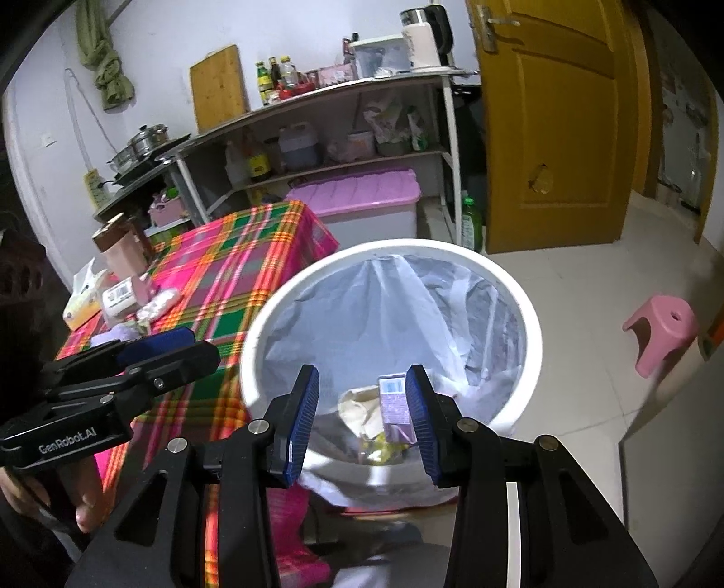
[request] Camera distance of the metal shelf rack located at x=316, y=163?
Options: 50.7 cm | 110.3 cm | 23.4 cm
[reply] 110.3 cm
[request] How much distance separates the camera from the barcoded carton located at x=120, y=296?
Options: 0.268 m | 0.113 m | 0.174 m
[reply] 0.268 m
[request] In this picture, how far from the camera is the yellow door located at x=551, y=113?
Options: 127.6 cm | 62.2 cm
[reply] 62.2 cm
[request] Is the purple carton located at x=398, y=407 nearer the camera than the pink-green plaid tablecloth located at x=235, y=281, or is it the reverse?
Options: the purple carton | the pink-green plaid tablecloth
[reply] the purple carton
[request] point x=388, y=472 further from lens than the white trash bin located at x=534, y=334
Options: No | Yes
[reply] No
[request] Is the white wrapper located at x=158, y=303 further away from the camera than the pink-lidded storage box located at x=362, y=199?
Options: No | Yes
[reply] No
